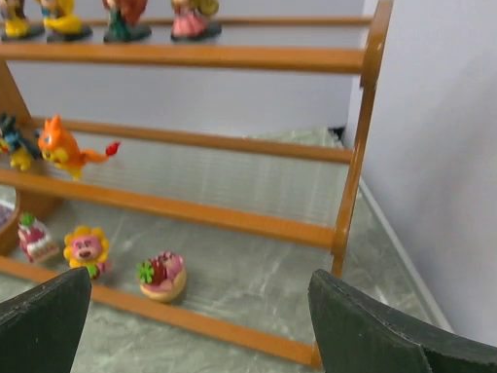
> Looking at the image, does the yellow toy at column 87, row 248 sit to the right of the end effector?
No
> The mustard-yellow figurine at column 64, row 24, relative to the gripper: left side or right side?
Left
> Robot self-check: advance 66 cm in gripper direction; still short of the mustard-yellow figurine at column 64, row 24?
No
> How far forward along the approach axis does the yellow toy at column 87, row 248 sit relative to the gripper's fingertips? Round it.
Roughly 21 cm
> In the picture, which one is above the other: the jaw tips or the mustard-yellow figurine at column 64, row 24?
The mustard-yellow figurine at column 64, row 24
